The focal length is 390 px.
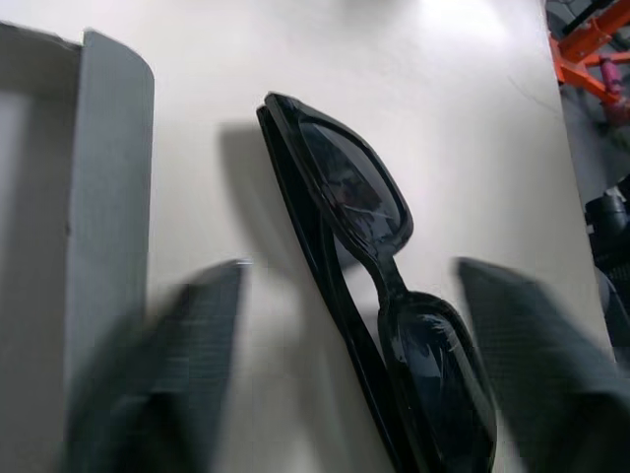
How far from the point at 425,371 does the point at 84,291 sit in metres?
0.081

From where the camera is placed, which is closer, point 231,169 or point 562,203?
point 231,169

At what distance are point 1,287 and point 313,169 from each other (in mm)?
86

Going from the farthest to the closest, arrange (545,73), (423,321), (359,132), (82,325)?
(545,73), (359,132), (423,321), (82,325)

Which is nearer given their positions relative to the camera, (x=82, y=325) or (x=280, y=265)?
(x=82, y=325)

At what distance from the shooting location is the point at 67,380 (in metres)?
0.065

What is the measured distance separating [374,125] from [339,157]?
48 mm

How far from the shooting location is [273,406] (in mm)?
108

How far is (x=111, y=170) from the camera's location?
9.0 cm

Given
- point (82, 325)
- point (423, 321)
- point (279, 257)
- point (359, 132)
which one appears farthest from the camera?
point (359, 132)

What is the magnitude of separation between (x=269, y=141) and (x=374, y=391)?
0.088 m

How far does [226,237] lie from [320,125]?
4.8 cm

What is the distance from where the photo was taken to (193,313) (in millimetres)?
74

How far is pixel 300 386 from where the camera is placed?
0.112m

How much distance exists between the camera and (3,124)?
0.105 metres

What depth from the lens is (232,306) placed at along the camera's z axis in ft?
0.311

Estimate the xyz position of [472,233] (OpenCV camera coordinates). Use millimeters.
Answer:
(66, -2, 161)

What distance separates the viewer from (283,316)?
119 mm

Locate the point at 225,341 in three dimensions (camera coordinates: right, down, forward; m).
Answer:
(-0.020, 0.023, 0.086)

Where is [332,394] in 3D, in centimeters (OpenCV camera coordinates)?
(0.5, 4.6, 11.5)

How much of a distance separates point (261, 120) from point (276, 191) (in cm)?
2.7

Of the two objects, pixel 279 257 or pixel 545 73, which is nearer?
pixel 279 257

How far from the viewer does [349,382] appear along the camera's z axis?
0.389ft
